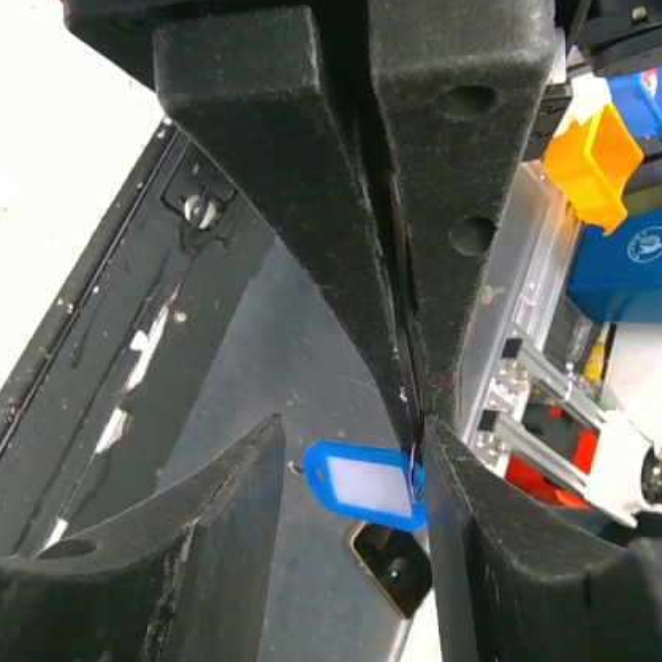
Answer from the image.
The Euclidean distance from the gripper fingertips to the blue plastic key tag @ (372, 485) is 24 mm.
